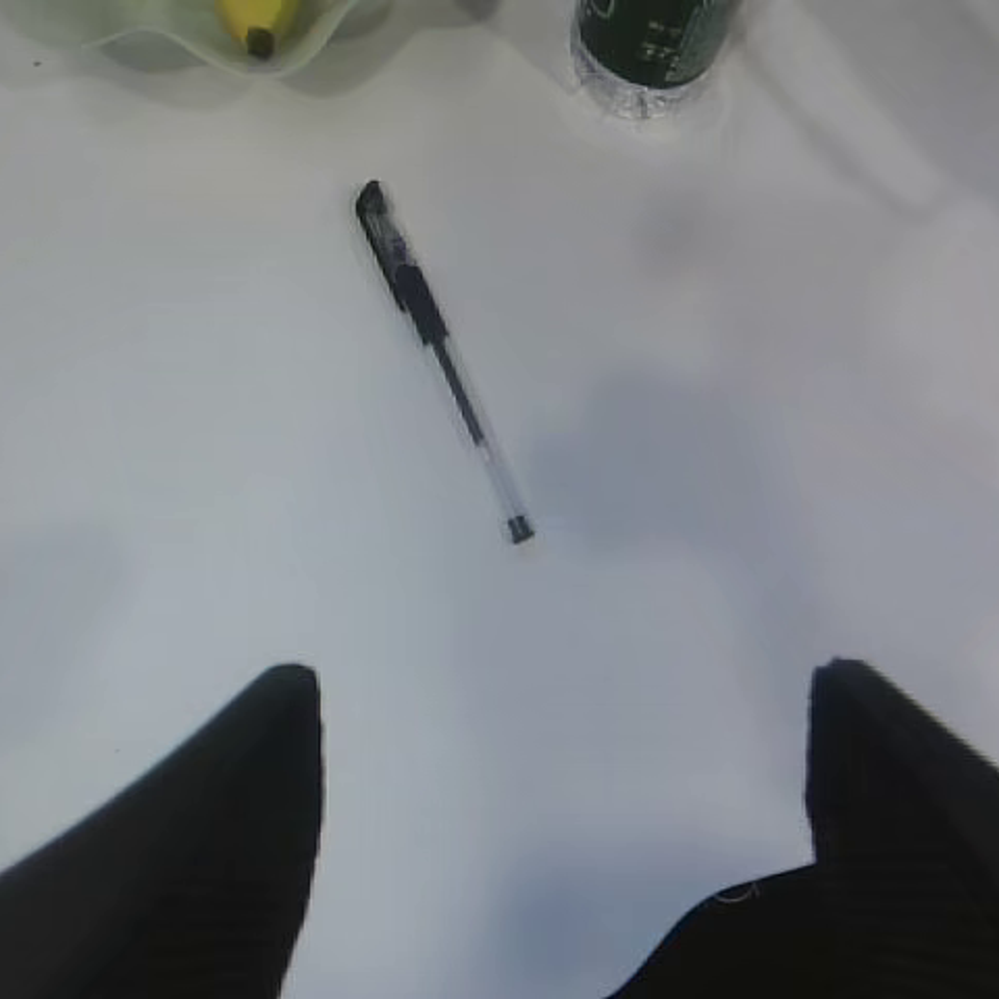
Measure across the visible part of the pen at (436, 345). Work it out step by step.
Physical size ≈ 14.8 cm
Edge pixels: (362, 190), (529, 538)
Size in the image = √((529 - 362)² + (538 - 190)²) = 386 px
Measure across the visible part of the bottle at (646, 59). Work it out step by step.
Physical size ≈ 5.6 cm
Edge pixels: (575, 59), (714, 59)
Size in the image = 714 - 575 = 139 px
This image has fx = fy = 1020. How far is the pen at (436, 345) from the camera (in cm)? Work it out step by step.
Distance = focal length × physical size / size in the image = 1020 × 14.8 / 386 = 39.1 cm
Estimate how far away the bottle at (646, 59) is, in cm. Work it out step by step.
Distance = focal length × physical size / size in the image = 1020 × 5.6 / 139 = 41.1 cm
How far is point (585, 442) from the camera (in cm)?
38.8
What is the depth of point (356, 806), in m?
0.344
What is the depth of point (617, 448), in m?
0.390
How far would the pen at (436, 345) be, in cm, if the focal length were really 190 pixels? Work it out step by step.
Distance = focal length × physical size / size in the image = 190 × 14.8 / 386 = 7.3 cm
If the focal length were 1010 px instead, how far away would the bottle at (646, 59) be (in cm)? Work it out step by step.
Distance = focal length × physical size / size in the image = 1010 × 5.6 / 139 = 40.7 cm
